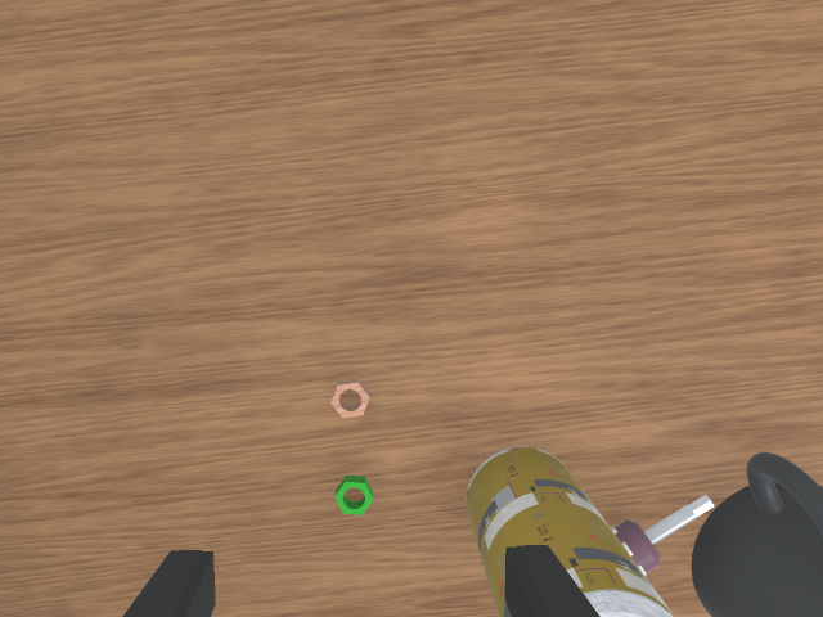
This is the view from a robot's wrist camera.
<question>would 0.1 m of forward travel leave the gripper short of the nut at pixel [346, 409]
Return a boolean.</question>
<answer>True</answer>
<question>Quick sanity check: is the mug at pixel [792, 558] closer than 0.2 m to the end effector tips? Return a boolean.</question>
<answer>False</answer>
<question>What lateral offset do the fingertips have to make up to be aligned with the can at pixel [560, 519] (m)?</question>
<answer>0.072 to the right</answer>
<question>quick check: the surface at [387, 458] left or right of the tool tip</question>
<answer>right</answer>
<question>L/R offset to the nut at pixel [354, 505] from the tips (m)?</question>
<answer>0.004 to the left</answer>
<question>camera to the nut at pixel [354, 505] distance pls
Report lengths in m. Number only.</question>
<answer>0.336</answer>
